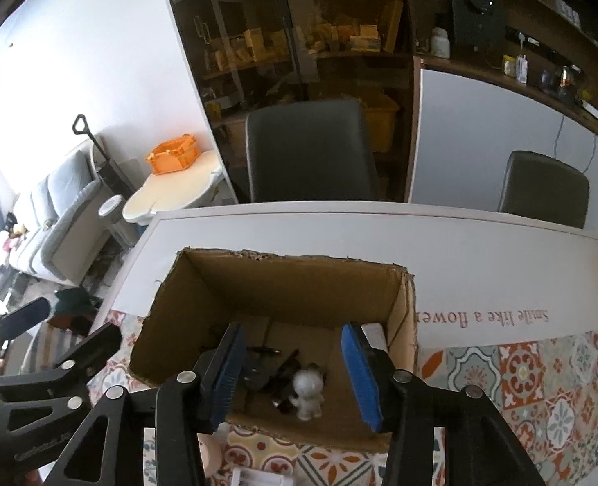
Query: For the surface at x=423, y=212 and the surface at x=494, y=325, which is farther from the camera? Answer in a sentence.
Result: Measured from the camera, the farther of the surface at x=423, y=212 and the surface at x=494, y=325 is the surface at x=423, y=212.
Query: When you look at this photo, can you tell me which of the two, the surface at x=436, y=334 or the surface at x=163, y=188, is positioned farther away from the camera that took it? Answer in a sentence.
Result: In this photo, of the surface at x=436, y=334 and the surface at x=163, y=188, the more distant one is the surface at x=163, y=188.
Query: the surface at x=382, y=142 further from lens than the surface at x=76, y=252
Result: no
Query: So how far away from us is the surface at x=246, y=473 in this picture? Answer in a sentence.
Result: Seen from the camera, the surface at x=246, y=473 lies at a depth of 0.198 meters.
